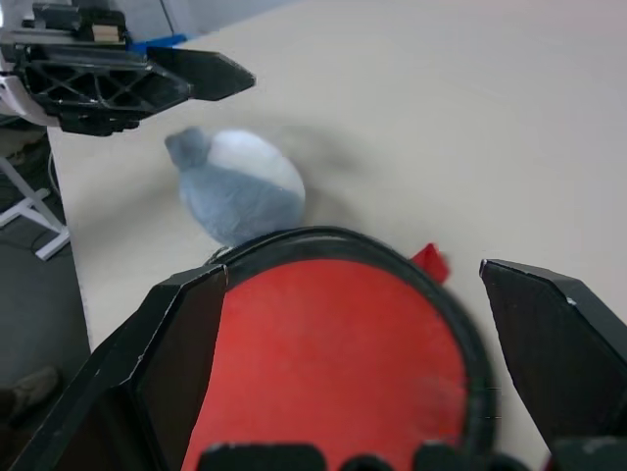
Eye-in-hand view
depth offset pixel x=92, y=198 relative to pixel x=493, y=407:
18.8 cm.
pixel x=493, y=407 → pixel x=263, y=292 length:
13.7 cm.
pixel x=146, y=304 camera depth:
7.1 cm.
depth to pixel x=263, y=292:
23.8 cm.
pixel x=252, y=176 depth value:
24.5 cm.
pixel x=88, y=194/pixel x=95, y=121 farther from lens:
Pixel x=88, y=194.
